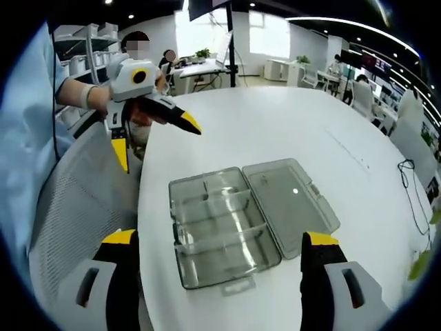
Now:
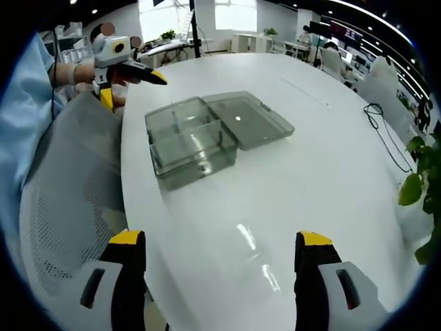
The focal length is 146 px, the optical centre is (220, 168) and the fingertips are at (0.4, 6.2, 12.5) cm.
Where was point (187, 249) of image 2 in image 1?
out of view
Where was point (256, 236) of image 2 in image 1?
out of view
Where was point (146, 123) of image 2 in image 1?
[170, 192]
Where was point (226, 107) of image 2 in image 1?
[268, 183]
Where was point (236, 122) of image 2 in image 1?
[278, 208]
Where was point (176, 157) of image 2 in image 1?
[204, 248]
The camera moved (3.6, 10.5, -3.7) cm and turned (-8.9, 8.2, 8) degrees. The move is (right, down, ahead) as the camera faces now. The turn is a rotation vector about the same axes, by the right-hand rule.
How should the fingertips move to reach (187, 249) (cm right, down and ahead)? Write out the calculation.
Same point in image 1: out of view, so can't triangulate
Estimated depth: about 15.6 cm
Right of the camera: about -4.1 cm
Down from the camera: about 9.9 cm
Offset = (right, down, depth) - fingertips = (-4.1, 9.9, 15.6) - (0.4, 6.2, 12.5) = (-4.5, 3.7, 3.1) cm
Would closing now pinch that exact spot? no
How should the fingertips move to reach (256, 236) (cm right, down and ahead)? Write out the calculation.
Same point in image 1: out of view, so can't triangulate
Estimated depth: about 16.3 cm
Right of the camera: about 4.4 cm
Down from the camera: about 8.4 cm
Offset = (right, down, depth) - fingertips = (4.4, 8.4, 16.3) - (0.4, 6.2, 12.5) = (4.0, 2.2, 3.8) cm
Would closing now pinch that exact spot? no
